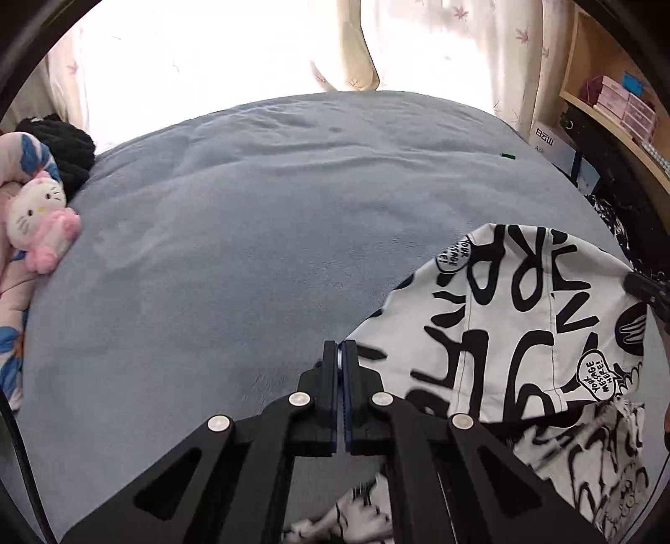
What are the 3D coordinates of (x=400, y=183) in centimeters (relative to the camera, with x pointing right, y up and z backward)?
(9.1, 13.6, -32.6)

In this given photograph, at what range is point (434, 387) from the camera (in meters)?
0.169

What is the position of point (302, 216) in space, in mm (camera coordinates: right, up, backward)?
(-35, 77, -289)

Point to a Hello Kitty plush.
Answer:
(39, 220)

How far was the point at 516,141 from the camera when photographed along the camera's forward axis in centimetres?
47.6

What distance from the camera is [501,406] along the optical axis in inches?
6.20

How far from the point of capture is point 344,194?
309 mm

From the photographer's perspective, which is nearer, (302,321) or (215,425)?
(215,425)

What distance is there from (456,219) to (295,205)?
7.88 inches

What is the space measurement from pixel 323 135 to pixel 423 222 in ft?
0.828

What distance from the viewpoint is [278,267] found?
9.98 inches

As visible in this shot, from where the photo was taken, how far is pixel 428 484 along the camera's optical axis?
0.042 metres

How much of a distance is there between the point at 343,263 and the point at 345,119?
365 millimetres

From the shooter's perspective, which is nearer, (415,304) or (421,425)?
(421,425)

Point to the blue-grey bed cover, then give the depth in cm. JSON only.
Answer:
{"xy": [251, 234], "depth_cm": 27.5}

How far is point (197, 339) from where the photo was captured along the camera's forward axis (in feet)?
0.697

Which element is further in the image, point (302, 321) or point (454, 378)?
point (302, 321)

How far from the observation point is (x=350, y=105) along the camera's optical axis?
497mm

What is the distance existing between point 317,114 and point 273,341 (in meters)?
0.472
